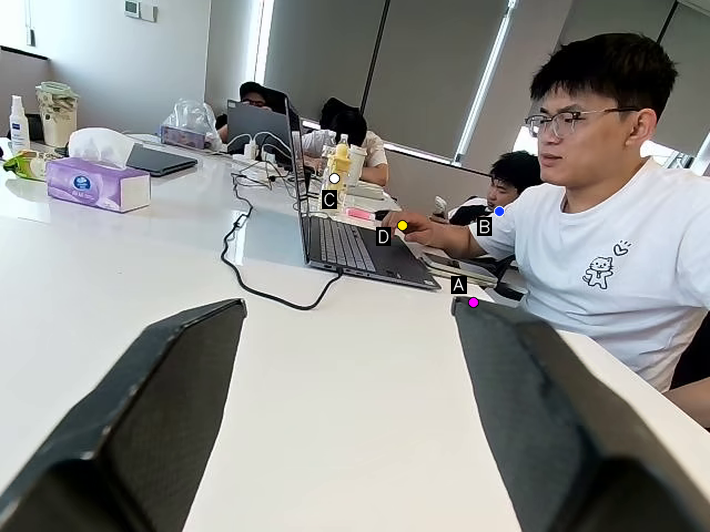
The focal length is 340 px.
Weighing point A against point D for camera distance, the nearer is point A.
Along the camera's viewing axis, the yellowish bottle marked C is 38.5 inches out.
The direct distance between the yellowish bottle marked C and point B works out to 19.2 inches.
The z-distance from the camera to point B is 38.4 inches.
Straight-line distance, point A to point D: 32.2 inches.
